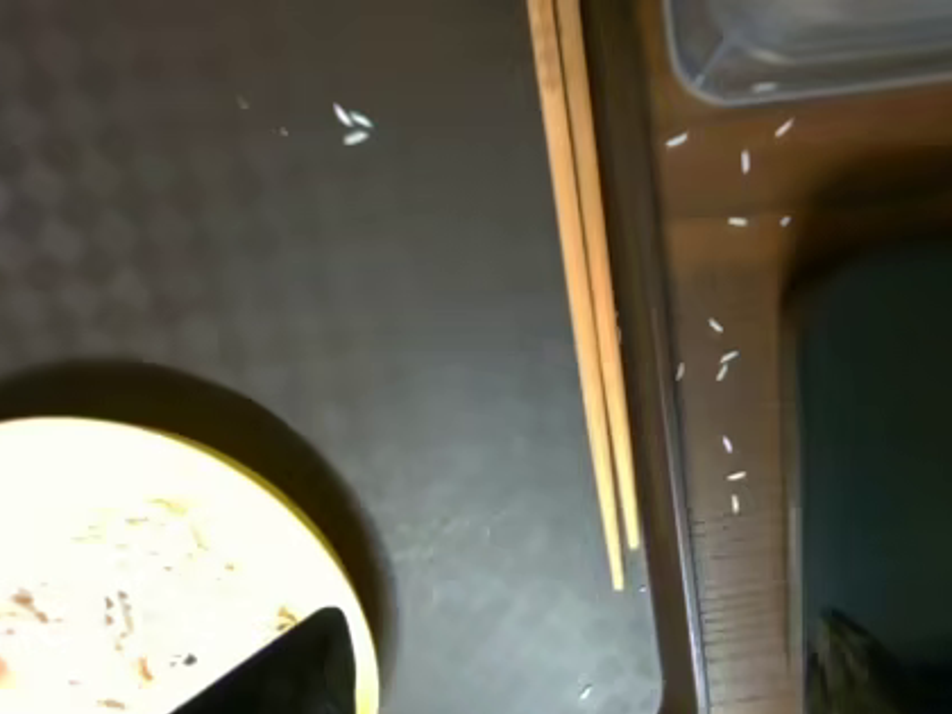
(1) Is the gripper going to be short of the chopstick located at (581, 146) even after moving 0.29 metres in the direction it points?
Solution: no
(2) in gripper frame, up/down to the chopstick located at (581, 146)? Reply in plain English.
Solution: Approximately 0.050 metres up.
